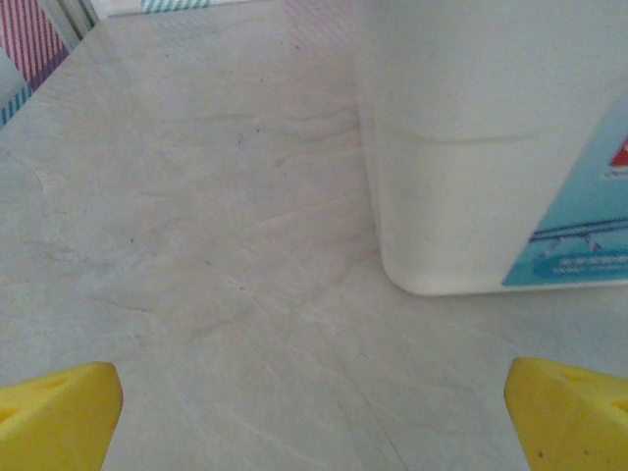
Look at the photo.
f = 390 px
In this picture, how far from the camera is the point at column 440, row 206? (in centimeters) It's about 13.0 cm away.
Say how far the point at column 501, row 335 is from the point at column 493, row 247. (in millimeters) 48 mm
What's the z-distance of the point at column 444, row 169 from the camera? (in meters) The point at column 444, row 169 sits about 0.117 m away.
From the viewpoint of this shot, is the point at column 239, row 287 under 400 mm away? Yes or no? Yes.
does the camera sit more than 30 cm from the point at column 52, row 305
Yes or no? No.
